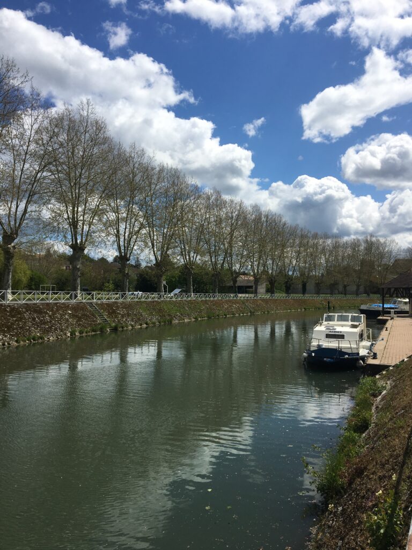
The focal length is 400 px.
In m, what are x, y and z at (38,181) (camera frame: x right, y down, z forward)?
(-12.33, -6.87, 29.28)

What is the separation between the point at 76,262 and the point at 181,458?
28.2 m

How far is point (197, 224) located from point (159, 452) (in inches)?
1793

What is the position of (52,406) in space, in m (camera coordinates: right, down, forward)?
(-4.67, 4.01, 12.09)

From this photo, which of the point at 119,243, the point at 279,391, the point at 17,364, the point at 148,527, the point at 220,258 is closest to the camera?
the point at 148,527

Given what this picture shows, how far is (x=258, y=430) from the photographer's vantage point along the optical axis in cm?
1026

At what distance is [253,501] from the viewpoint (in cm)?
679

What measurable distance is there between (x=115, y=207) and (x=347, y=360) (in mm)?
28575

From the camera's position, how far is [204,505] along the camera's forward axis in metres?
6.69

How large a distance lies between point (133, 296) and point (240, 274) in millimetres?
28715

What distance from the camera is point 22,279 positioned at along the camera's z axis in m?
47.4

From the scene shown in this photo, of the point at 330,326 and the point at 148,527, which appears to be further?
the point at 330,326

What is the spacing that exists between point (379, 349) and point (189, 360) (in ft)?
30.9

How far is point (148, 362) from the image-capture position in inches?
757

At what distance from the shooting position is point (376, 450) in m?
6.38

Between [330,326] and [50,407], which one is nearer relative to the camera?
[50,407]

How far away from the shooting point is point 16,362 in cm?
1856

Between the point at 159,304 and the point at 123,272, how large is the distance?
201 inches

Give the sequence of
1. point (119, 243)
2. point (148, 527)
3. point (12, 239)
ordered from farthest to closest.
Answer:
point (119, 243), point (12, 239), point (148, 527)

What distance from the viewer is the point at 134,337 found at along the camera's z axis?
28594 millimetres

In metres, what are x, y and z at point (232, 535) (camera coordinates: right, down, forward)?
(0.38, 3.83, 5.84)

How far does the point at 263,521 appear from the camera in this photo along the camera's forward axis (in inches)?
244

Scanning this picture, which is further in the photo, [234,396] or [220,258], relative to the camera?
[220,258]
